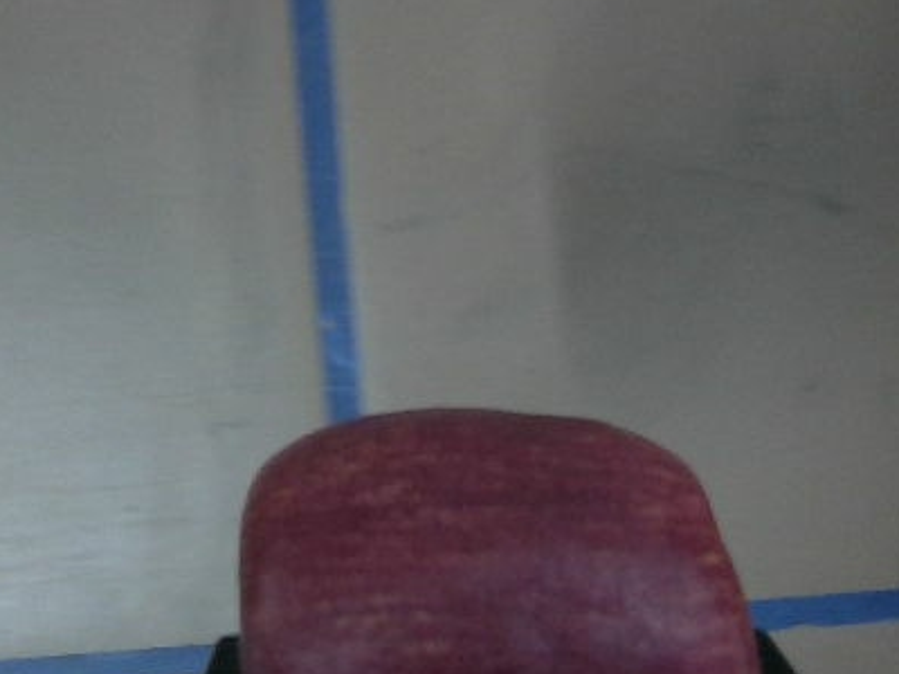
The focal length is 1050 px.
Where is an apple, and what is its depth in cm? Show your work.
Pixel: (495, 652)
Edges: (243, 626), (749, 626)
Apparent size = 749 - 243 = 506 px
Physical size ≈ 6.9 cm
Depth = focal length × physical size / apparent size = 1050 × 6.9 / 506 = 14.3 cm
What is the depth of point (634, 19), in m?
0.263
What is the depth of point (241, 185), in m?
0.272
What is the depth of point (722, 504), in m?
0.290
